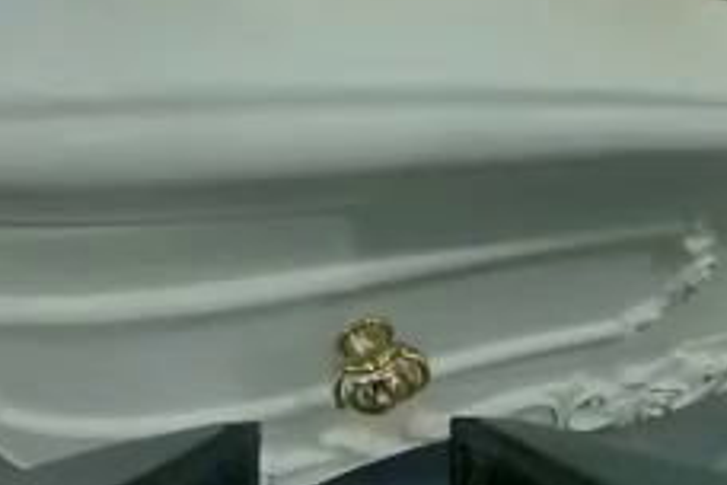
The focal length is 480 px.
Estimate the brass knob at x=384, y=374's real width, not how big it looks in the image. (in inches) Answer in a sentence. The span of the brass knob at x=384, y=374 from edge to edge is 1 in.
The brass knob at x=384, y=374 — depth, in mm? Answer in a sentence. The estimated depth of the brass knob at x=384, y=374 from the camera is 144 mm.
